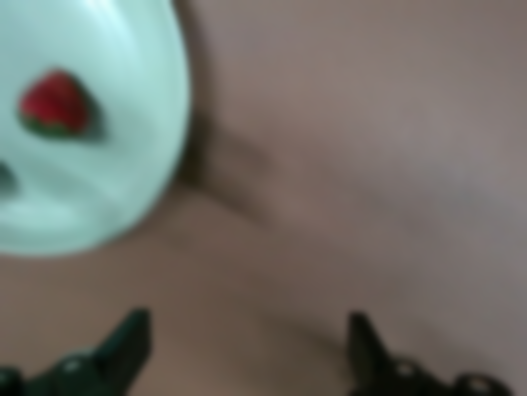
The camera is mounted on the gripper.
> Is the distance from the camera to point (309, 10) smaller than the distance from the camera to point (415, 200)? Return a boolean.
true
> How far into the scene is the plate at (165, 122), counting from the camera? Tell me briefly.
Roughly 184 mm.
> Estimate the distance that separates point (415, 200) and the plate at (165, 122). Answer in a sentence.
That's roughly 161 mm.
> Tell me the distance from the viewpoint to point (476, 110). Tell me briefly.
Around 194 mm.
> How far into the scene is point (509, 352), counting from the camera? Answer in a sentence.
I'd say 264 mm.
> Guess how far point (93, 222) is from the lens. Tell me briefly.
About 205 mm.
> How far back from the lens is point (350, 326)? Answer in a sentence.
Its depth is about 142 mm.
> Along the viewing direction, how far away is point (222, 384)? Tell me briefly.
About 277 mm.
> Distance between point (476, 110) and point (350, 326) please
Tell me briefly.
Somewhere around 147 mm.
